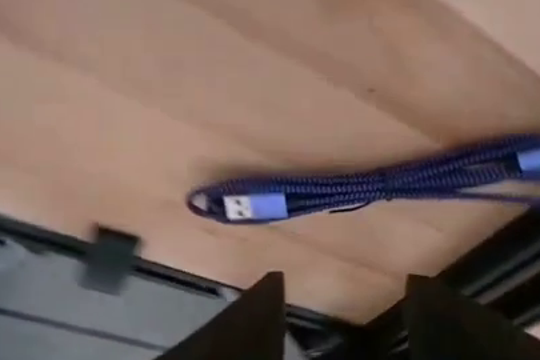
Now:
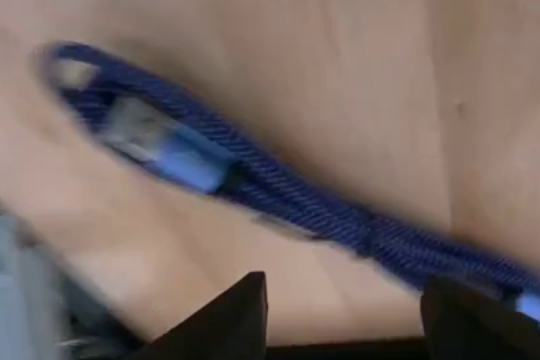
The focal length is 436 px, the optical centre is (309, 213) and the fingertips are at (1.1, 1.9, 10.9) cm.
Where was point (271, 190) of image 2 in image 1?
[313, 196]
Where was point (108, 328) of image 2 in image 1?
[331, 329]
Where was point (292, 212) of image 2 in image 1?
[334, 200]
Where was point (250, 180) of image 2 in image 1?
[299, 198]
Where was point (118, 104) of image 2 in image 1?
[225, 203]
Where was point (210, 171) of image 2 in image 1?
[280, 206]
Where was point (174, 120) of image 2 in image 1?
[247, 195]
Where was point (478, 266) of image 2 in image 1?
[469, 159]
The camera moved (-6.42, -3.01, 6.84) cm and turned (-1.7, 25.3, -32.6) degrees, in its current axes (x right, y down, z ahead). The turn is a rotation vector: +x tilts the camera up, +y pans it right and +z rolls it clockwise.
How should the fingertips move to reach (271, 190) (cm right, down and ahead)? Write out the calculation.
Match in image 1: (313, 196)
Lens distortion: small
With the camera's turn undone = (313, 196) rotated by (1.7, -25.3, 32.6) degrees = (133, 129)
Disparity in x = 133 - 271 = -138 px
Pixels from centre = 133 - 309 = -176 px
Depth = (focal length × move right - pixels from centre × move ahead) / disparity = (436 × (-6.42) - (-176) × 6.84) / (-138) = (-2799.12 - (-1203.84)) / (-138) = -1595.28 / (-138) = 11.6 cm
Right of the camera = (x - centre x) × depth / focal length = (271 - 309) × 11.6 / 436 = -1.0 cm
Down from the camera = (y - centre y) × depth / focal length = (190 - 213) × 11.6 / 436 = -0.6 cm
Offset = (right, down, depth) - fingertips = (-1.0, -0.6, 11.6) - (1.1, 1.9, 10.9) = (-2.1, -2.5, 0.7) cm
Between the fingers? no
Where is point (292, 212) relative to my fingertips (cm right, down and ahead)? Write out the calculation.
Match in image 1: (334, 200)
Lens distortion: small
With the camera's turn undone = (334, 200) rotated by (1.7, -25.3, 32.6) degrees = (151, 146)
Disparity in x = 151 - 292 = -141 px
Pixels from centre = 151 - 309 = -158 px
Depth = (focal length × move right - pixels from centre × move ahead) / disparity = (436 × (-6.42) - (-158) × 6.84) / (-141) = (-2799.12 - (-1080.72)) / (-141) = -1718.4 / (-141) = 12.2 cm
Right of the camera = (x - centre x) × depth / focal length = (292 - 309) × 12.2 / 436 = -0.5 cm
Down from the camera = (y - centre y) × depth / focal length = (212 - 213) × 12.2 / 436 = 0.0 cm
Offset = (right, down, depth) - fingertips = (-0.5, 0.0, 12.2) - (1.1, 1.9, 10.9) = (-1.6, -1.9, 1.3) cm
Between the fingers? no
